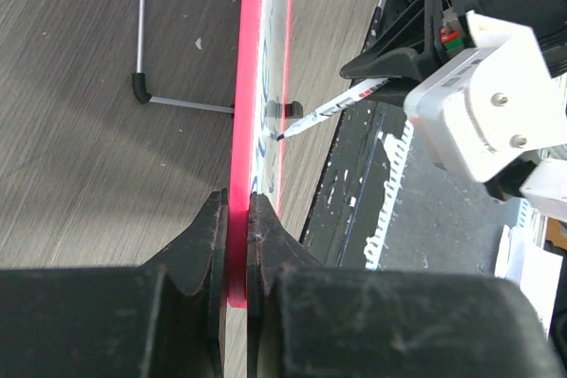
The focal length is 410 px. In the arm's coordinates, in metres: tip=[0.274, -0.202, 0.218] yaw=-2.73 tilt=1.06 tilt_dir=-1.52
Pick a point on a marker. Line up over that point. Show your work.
Marker: pixel (368, 85)
Going straight down, the gripper lands at: (97, 192)
Error right in the picture ≈ 0.143 m
Error up in the picture ≈ 0.074 m
Picture right, in the arm's axes = (cos(yaw), sin(yaw)) = (cos(-2.73), sin(-2.73)) = (-0.916, -0.400)
Picture up, in the arm's axes = (-sin(yaw), cos(yaw)) = (0.400, -0.916)
Move = error right × picture right + error up × picture up = 0.143 × (-0.916, -0.400) + 0.074 × (0.400, -0.916) = (-0.101, -0.125) m
Target = tip + move = (0.274, -0.202) + (-0.101, -0.125) = (0.173, -0.327) m
Distance to move = √((-0.101)² + (-0.125)²) = 0.161 m
Already lined up (within 0.02 m)? 0.161 ≥ 0.02, so no
